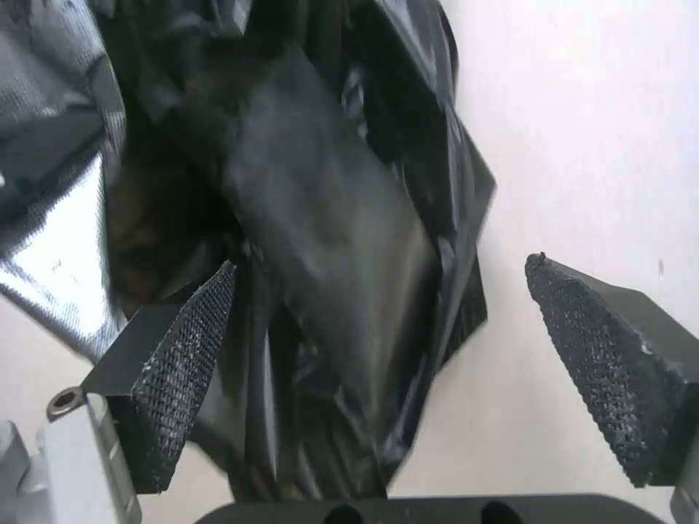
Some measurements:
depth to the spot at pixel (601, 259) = 34 cm
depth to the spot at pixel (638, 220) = 32 cm
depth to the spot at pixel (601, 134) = 30 cm
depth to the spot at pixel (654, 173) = 31 cm
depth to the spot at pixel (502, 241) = 34 cm
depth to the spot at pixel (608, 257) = 34 cm
